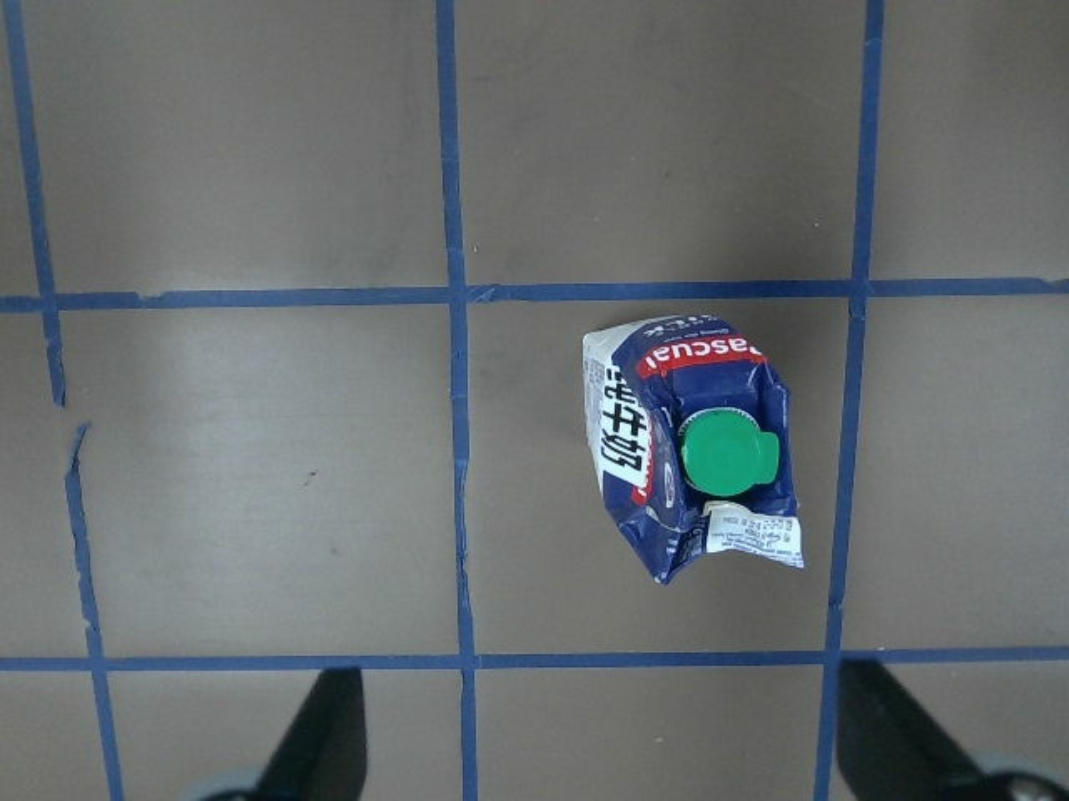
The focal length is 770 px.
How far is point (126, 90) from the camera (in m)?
0.44
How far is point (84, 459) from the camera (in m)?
0.48
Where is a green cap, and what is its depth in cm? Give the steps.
Pixel: (729, 458)
Edge pixels: (682, 453), (779, 453)
Span in pixels = 779 - 682 = 97 px
Physical span ≈ 3.5 cm
Depth = focal length · physical span / span in pixels = 770 · 3.5 / 97 = 27.8 cm
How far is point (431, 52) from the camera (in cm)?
43.1
